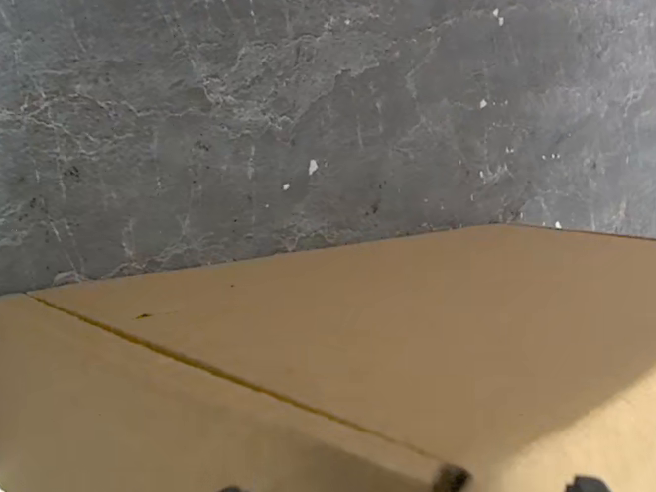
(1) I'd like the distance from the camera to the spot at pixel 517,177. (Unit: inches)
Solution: Around 16 in.
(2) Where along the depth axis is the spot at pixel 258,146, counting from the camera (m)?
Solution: Approximately 0.27 m.
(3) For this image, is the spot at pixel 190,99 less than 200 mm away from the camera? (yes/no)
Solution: no
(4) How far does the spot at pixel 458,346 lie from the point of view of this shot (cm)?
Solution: Depth: 15 cm.
